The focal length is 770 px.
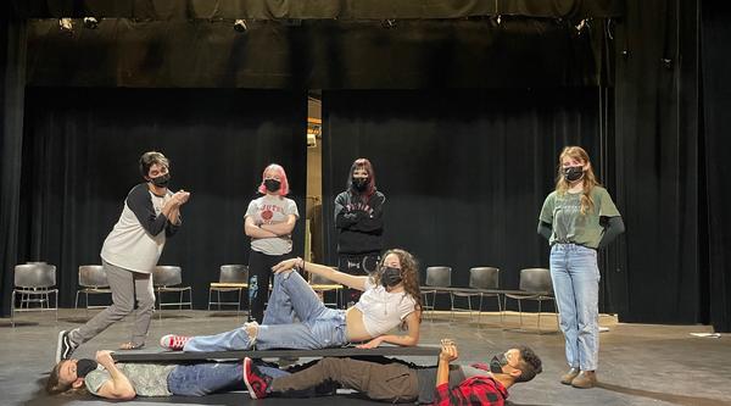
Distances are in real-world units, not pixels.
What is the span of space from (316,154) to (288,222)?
26.8 feet

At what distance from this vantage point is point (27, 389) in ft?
14.7

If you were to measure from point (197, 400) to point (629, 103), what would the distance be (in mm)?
7121

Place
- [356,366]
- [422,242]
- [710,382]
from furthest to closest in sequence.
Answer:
[422,242]
[710,382]
[356,366]

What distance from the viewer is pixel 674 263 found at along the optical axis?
9148 mm

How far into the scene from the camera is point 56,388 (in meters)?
4.23

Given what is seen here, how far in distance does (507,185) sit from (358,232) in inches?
247

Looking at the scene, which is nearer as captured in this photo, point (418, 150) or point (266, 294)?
point (266, 294)

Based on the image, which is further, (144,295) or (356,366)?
(144,295)

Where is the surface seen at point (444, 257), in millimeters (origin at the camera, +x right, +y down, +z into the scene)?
(1160, 809, 11352)

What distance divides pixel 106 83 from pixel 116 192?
1.67 metres

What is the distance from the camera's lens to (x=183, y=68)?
36.2ft

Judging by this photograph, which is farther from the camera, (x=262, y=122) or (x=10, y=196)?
(x=262, y=122)

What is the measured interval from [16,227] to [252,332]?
22.2 ft

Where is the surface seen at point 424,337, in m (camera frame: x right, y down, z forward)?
(0.58, 1.32, 7.58)

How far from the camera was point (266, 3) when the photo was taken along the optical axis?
9.34 metres

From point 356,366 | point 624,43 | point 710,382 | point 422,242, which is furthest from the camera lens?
point 422,242

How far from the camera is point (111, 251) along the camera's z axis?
16.1 feet

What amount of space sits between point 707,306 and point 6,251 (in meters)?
8.58

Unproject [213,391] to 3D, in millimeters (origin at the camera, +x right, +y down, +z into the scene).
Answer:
(-843, 1050, 4277)

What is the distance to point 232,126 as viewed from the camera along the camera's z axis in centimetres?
1166

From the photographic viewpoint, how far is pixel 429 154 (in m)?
11.5

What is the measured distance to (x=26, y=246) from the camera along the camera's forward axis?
11.5m
